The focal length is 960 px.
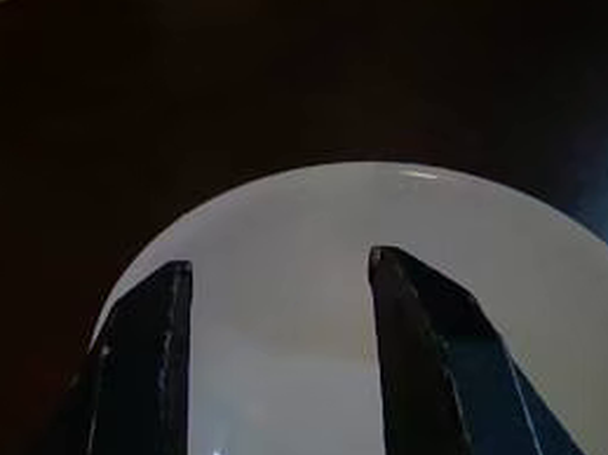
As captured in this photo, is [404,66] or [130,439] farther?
[404,66]

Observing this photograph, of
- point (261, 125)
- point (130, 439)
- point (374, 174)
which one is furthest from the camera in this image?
point (261, 125)

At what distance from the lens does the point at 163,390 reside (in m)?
0.084

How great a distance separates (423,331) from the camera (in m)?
0.092

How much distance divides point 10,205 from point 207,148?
81 mm

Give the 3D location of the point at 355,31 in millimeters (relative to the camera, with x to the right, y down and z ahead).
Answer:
(24, -92, 446)

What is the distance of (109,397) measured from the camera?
0.082 m

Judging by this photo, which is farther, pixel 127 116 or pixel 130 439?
pixel 127 116

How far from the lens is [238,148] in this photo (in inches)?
15.00

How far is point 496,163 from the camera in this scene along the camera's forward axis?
36.8cm

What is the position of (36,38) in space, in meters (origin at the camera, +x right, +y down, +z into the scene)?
(-0.130, -0.092, 0.449)

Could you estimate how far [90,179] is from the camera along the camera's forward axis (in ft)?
1.211

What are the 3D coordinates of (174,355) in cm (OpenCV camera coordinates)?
(-1.2, 1.2, 9.2)

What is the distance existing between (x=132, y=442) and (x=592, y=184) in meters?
0.304

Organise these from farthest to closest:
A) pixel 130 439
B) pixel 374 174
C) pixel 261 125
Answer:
pixel 261 125 → pixel 374 174 → pixel 130 439

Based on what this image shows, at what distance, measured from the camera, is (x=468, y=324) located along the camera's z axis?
0.091 meters

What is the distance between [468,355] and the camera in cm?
8.7

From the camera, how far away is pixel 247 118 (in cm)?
39.6

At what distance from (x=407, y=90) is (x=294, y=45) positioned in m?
0.062

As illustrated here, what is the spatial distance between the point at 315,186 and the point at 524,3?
0.699 feet

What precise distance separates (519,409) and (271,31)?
383mm
